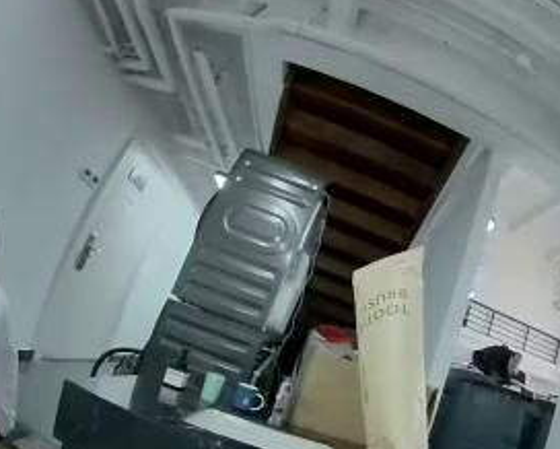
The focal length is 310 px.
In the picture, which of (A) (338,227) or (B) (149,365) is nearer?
(B) (149,365)

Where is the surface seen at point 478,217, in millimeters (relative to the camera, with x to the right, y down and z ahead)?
(1038, -101, 1488)

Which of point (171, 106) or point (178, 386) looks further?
point (171, 106)

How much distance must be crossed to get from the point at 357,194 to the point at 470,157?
860mm

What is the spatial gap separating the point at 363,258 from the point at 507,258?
179.8cm

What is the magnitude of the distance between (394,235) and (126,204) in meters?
2.468

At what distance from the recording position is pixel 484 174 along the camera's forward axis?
5.336 ft

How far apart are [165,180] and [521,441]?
4.026 m

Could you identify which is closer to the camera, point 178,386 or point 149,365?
point 178,386

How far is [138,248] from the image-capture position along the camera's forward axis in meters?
3.501

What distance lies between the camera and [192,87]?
248.9cm

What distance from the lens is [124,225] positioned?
320.6 cm

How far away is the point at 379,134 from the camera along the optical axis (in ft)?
7.075

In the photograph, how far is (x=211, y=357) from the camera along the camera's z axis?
135.9 cm

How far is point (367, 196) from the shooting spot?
2.316 metres

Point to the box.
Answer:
(386, 361)

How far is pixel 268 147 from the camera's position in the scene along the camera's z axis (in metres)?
2.804

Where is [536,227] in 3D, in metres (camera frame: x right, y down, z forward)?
(2.413, -0.150, 2.413)
